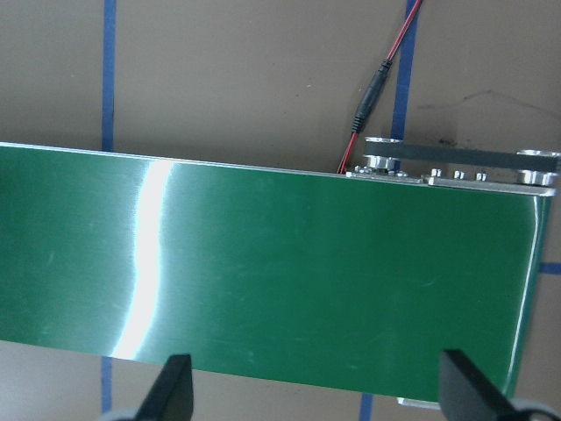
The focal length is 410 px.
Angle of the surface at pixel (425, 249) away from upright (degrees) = 90 deg
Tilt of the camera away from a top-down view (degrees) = 11 deg
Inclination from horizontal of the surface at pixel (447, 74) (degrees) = 0 deg
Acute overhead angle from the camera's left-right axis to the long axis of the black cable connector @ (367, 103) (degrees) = 65 deg
